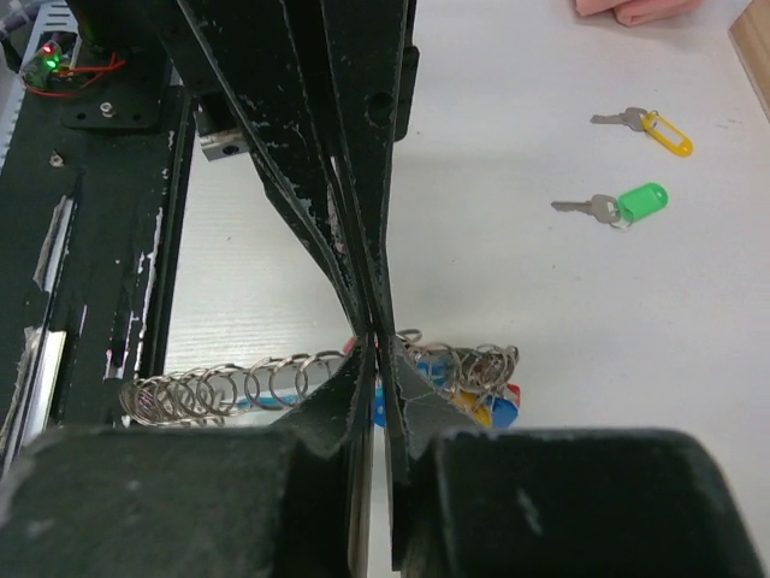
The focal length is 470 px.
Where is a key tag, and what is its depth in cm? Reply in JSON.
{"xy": [656, 125], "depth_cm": 39.5}
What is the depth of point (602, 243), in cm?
34.8
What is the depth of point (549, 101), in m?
0.400
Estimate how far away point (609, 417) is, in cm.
29.8
